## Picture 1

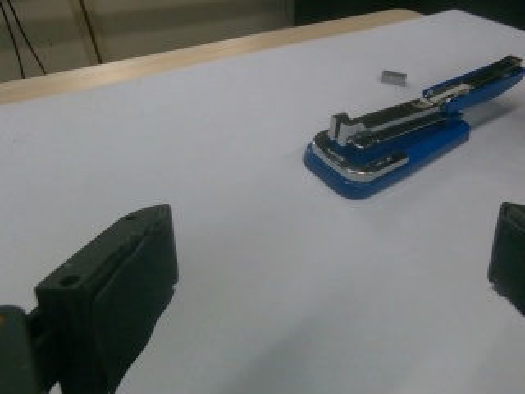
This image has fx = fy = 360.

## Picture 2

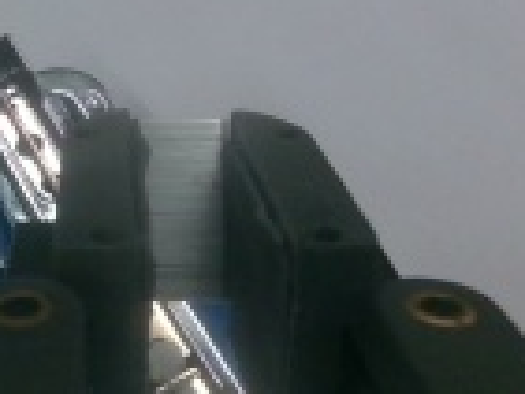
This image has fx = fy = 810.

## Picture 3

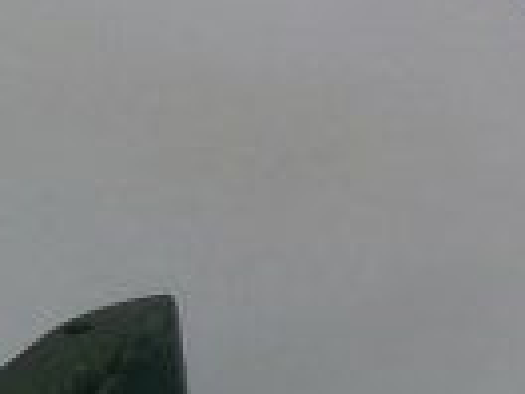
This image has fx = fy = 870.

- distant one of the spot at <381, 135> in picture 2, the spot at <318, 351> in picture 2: the spot at <381, 135> in picture 2
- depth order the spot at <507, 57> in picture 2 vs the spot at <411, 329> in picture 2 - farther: the spot at <507, 57> in picture 2
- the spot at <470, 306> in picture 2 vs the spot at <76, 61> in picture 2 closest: the spot at <470, 306> in picture 2
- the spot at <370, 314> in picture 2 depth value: 0.074 metres
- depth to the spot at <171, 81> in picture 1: 0.330 metres
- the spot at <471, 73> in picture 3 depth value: 0.251 metres
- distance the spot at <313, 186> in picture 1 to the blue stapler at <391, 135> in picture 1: 0.060 metres
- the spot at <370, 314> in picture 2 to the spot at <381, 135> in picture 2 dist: 0.154 metres
